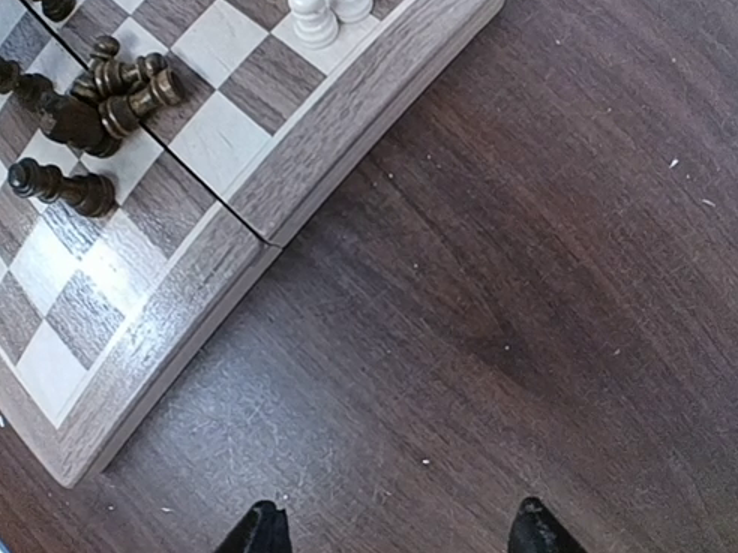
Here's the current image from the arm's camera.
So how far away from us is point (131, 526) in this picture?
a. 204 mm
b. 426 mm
a
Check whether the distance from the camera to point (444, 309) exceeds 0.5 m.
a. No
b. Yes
a
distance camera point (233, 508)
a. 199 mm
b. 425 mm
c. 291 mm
a
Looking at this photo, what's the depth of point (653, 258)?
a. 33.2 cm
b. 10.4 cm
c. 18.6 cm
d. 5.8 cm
c
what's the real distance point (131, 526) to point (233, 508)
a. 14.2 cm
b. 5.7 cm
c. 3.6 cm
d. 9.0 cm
b
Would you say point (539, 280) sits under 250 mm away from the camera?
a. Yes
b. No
a
